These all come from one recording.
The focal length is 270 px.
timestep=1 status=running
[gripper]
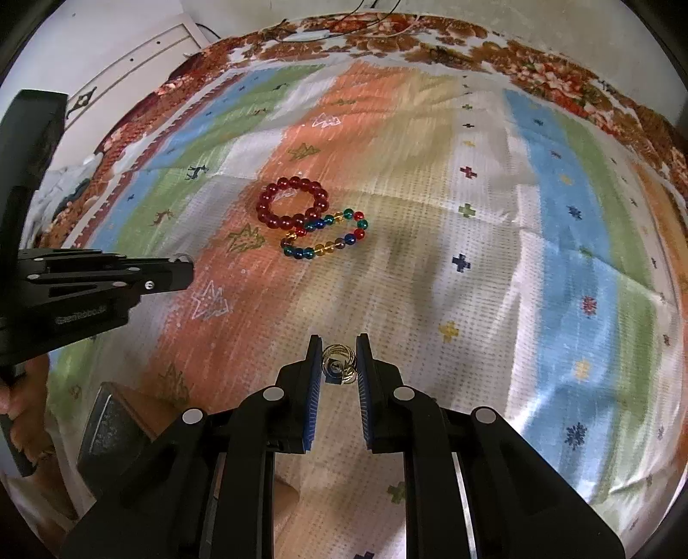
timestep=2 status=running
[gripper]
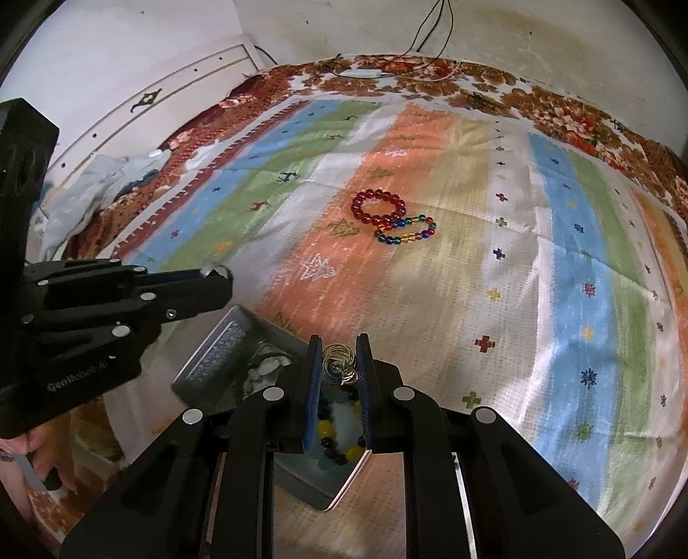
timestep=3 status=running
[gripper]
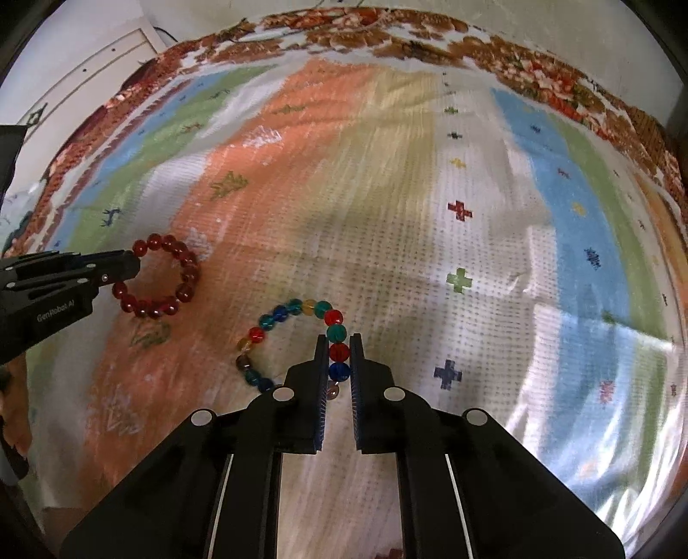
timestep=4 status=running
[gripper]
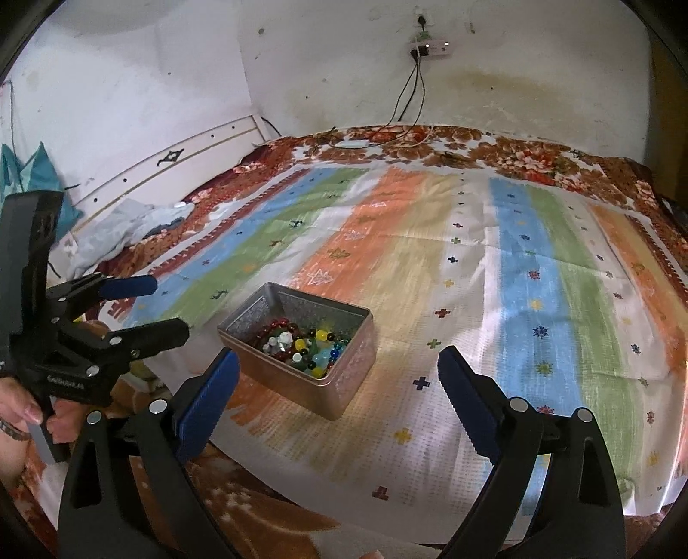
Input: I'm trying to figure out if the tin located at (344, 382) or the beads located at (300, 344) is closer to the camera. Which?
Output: The tin.
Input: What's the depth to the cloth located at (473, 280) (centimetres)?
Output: 35.4 cm.
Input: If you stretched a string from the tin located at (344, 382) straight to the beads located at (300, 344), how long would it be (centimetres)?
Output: 9.0 cm.
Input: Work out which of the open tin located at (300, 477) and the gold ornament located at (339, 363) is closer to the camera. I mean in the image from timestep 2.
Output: The gold ornament.
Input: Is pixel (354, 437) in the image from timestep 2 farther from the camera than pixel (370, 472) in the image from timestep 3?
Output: Yes.
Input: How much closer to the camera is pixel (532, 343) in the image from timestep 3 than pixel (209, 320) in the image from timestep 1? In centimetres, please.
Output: 7.4 cm.
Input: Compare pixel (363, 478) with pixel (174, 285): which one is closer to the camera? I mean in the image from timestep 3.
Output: Pixel (363, 478).
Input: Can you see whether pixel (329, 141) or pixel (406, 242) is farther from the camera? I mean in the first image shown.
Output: Pixel (329, 141).
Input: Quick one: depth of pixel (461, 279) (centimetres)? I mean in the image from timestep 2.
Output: 26.3 cm.
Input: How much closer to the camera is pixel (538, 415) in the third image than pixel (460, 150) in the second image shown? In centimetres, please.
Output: 30.3 cm.
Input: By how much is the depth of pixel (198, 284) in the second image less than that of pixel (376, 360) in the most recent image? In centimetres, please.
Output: 16.5 cm.
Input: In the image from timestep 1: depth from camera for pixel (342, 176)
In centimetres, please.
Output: 25.8 cm.
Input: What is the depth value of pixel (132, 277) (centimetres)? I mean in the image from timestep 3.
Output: 14.1 cm.
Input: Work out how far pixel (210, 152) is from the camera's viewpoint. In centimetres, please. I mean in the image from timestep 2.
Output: 54.6 cm.
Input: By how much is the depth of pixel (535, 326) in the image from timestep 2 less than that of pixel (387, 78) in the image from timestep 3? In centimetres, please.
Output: 8.1 cm.
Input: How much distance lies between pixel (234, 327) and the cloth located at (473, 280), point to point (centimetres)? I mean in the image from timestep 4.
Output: 32.5 cm.
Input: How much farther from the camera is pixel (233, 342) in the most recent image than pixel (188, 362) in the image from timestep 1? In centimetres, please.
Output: 5.5 cm.
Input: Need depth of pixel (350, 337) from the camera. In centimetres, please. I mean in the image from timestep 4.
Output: 28.7 cm.
